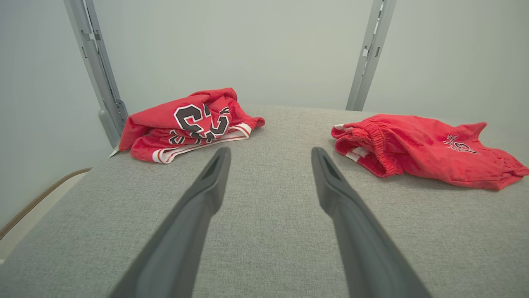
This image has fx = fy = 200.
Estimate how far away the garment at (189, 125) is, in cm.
34.7
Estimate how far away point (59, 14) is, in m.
0.550
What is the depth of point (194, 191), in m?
0.075
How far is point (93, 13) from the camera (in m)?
0.683
